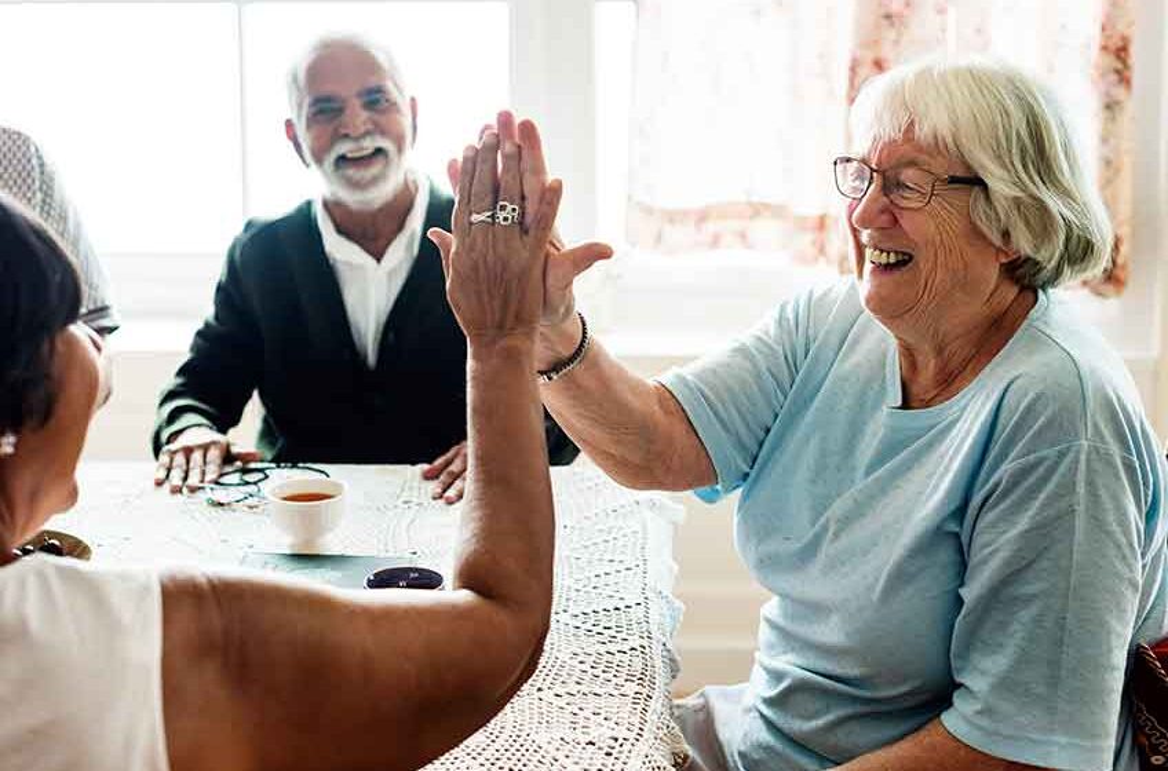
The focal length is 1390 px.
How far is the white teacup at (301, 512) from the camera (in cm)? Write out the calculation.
Endpoints: (269, 509), (342, 509)
True size ≈ 9.0 cm
Apparent size = 342 − 269 = 73 px
Distance = focal length × true size / apparent size = 1390 × 9.0 / 73 = 171.4 cm
